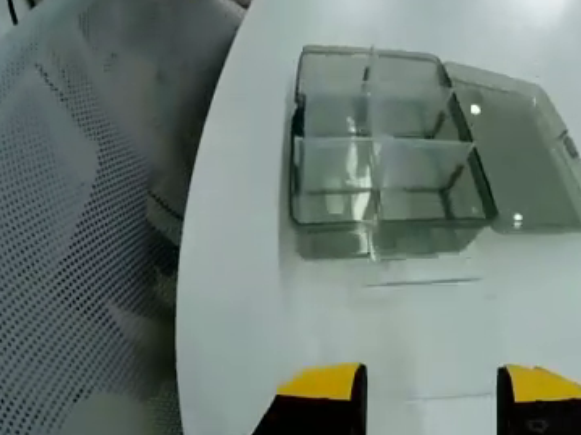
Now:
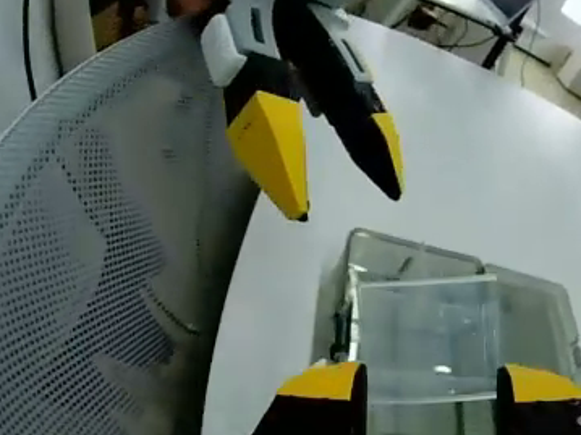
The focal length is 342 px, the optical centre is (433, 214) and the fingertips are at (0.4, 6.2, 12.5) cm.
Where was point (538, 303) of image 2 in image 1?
[515, 101]
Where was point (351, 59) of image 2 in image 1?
out of view
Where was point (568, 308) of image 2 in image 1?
[551, 107]
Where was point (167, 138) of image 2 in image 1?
[141, 45]
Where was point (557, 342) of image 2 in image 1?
[544, 134]
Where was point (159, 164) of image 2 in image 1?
[136, 68]
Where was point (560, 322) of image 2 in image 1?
[545, 120]
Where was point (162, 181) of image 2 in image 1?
[141, 84]
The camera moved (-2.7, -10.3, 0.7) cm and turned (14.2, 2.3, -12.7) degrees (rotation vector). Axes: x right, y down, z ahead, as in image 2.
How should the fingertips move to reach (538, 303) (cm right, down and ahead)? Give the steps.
Same point in image 1: (515, 101)
Lens distortion: too large to triangulate
Depth ≈ 32.3 cm
Right of the camera ≈ 10.5 cm
Down from the camera ≈ 8.9 cm
From the fingertips = (right, down, depth) - fingertips = (10.5, 8.9, 32.3) - (0.4, 6.2, 12.5) = (10.1, 2.7, 19.8) cm
Would closing now pinch that exact spot? no
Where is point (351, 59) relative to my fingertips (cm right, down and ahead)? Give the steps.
Same point in image 1: out of view, so can't triangulate
Depth ≈ 16.6 cm
Right of the camera ≈ -4.3 cm
Down from the camera ≈ -8.3 cm
From the fingertips = (right, down, depth) - fingertips = (-4.3, -8.3, 16.6) - (0.4, 6.2, 12.5) = (-4.7, -14.5, 4.1) cm
Would closing now pinch that exact spot? no
